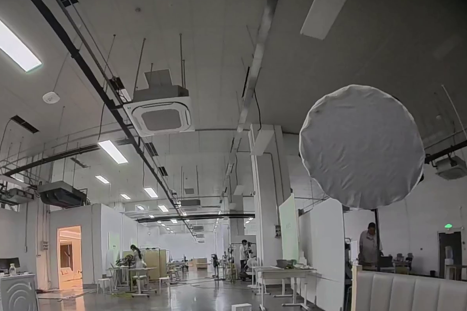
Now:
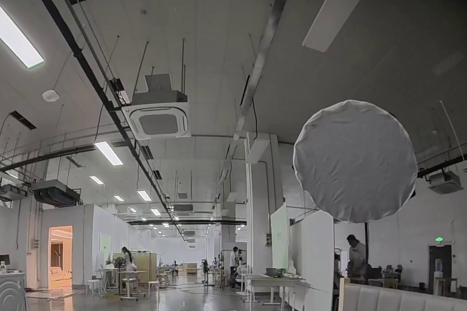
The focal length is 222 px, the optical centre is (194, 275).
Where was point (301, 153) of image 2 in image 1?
[307, 141]
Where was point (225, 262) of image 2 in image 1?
[235, 255]
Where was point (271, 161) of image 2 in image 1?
[276, 152]
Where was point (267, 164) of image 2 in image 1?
[273, 155]
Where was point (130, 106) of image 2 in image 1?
[131, 104]
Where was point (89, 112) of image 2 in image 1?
[91, 112]
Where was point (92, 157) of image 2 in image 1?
[97, 157]
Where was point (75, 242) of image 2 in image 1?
[84, 242]
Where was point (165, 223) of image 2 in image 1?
[173, 219]
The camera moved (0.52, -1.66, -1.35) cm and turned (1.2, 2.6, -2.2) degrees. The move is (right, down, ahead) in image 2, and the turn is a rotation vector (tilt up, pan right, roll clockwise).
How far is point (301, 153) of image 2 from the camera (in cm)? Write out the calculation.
Match in image 1: (307, 141)
Lens distortion: too large to triangulate
Estimated depth ≈ 117.7 cm
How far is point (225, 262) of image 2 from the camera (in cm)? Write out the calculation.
Match in image 1: (235, 255)
Lens distortion: small
Corrected for the turn = (235, 255) rotated by (-1.2, -2.6, 2.2) degrees = (225, 261)
Disparity in y = 261 - 262 = -1 px, too small to triangulate
Estimated depth ≈ 798.4 cm
